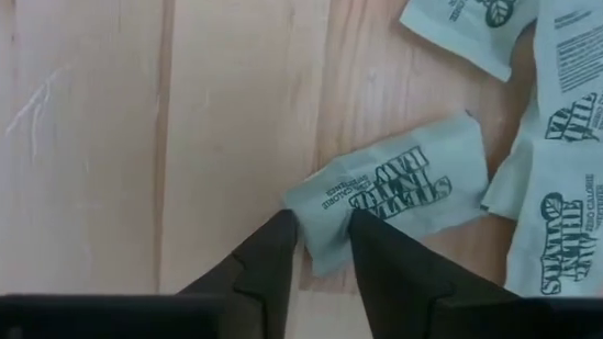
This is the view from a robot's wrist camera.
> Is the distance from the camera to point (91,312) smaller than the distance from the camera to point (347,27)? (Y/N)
Y
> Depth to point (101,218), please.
The camera depth at point (101,218) is 10.9 cm.
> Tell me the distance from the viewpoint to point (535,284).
The distance between the lens and point (535,284) is 11.1 cm.
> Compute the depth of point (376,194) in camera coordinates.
The distance between the lens and point (376,194) is 11.1 cm.
